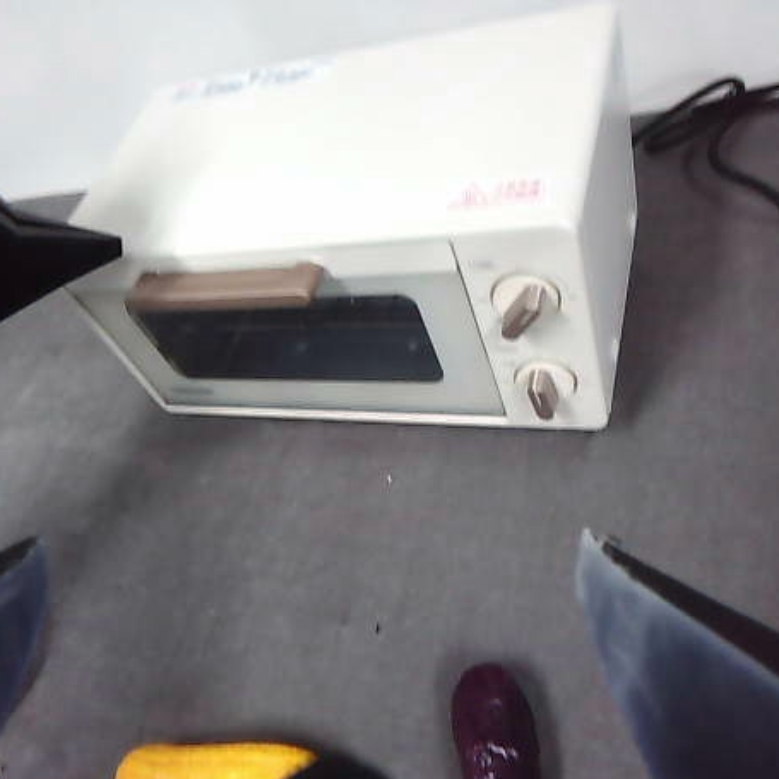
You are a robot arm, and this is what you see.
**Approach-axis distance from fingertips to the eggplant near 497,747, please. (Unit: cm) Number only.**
19.2

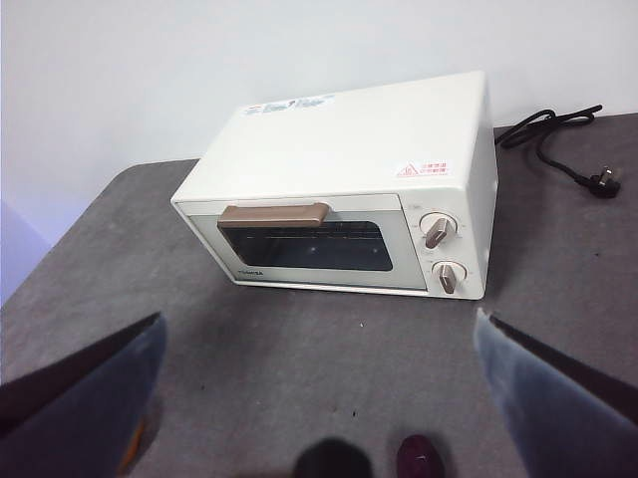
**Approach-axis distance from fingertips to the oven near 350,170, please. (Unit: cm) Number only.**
35.4

